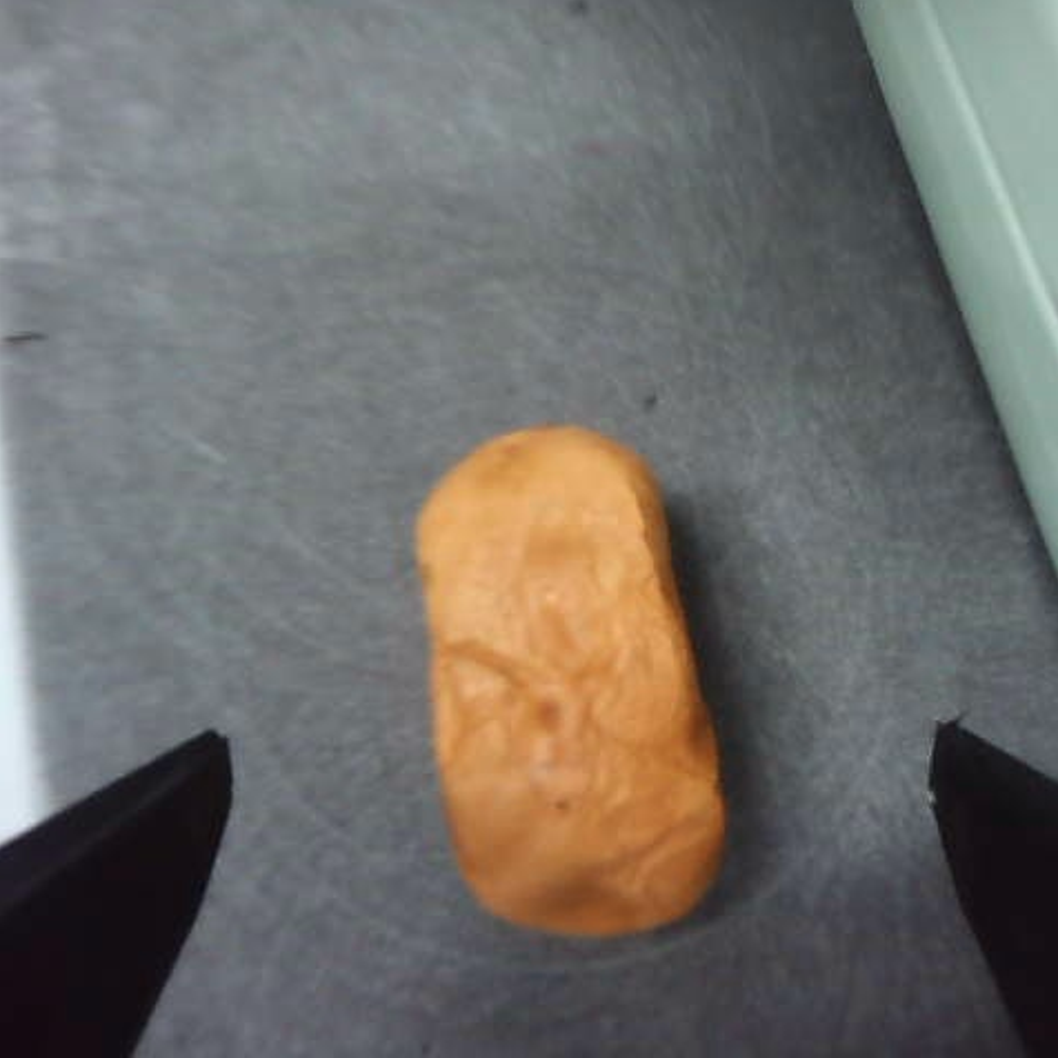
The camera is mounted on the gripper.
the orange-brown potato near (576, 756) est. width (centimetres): 4.6
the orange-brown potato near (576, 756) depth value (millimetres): 170
